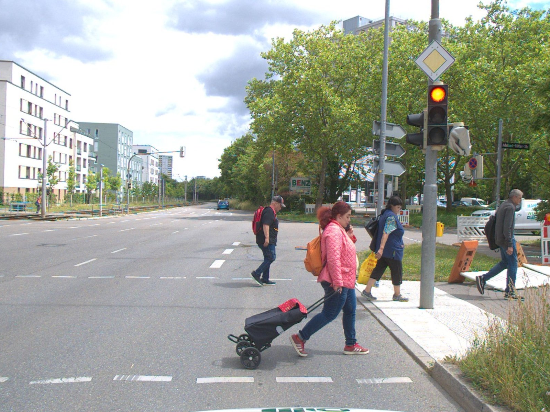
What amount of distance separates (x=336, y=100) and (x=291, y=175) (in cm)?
1972

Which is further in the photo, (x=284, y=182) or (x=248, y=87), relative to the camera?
(x=284, y=182)

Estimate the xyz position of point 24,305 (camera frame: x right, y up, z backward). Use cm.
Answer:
(-364, -137, -808)

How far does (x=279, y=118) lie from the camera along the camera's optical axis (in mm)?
41942

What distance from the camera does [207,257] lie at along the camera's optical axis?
47.3 ft

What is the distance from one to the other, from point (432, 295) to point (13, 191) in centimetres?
7359

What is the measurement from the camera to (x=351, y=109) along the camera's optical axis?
39.6 metres

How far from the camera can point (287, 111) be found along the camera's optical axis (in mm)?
42710

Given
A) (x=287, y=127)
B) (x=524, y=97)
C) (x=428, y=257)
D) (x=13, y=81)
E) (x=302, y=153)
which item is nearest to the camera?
(x=428, y=257)

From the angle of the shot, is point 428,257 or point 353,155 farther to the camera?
point 353,155

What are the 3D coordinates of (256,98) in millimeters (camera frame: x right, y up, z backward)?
(-1425, 8002, -43236)

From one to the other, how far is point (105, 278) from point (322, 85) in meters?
32.3

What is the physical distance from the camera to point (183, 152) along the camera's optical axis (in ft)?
173

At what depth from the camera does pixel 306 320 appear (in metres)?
5.52

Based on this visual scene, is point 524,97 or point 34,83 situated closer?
point 524,97

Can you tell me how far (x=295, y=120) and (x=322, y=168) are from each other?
495cm

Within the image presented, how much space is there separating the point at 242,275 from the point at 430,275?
3834 mm

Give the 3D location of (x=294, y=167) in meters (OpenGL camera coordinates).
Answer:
(2.13, 3.98, -59.39)

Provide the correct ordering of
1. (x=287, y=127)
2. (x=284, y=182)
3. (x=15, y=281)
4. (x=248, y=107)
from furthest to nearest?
(x=284, y=182), (x=248, y=107), (x=287, y=127), (x=15, y=281)

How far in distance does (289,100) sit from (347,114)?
5.77m

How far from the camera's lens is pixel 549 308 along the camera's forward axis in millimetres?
4403

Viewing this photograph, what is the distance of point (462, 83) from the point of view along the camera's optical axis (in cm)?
3641

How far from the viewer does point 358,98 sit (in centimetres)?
4101
